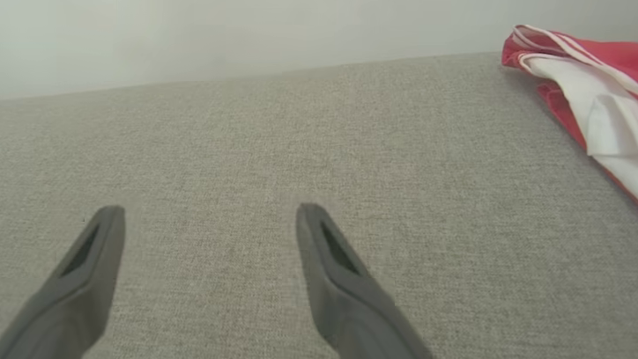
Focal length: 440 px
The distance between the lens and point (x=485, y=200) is 204 mm.
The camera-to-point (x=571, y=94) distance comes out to 228 mm.
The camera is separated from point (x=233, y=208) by 207 mm.
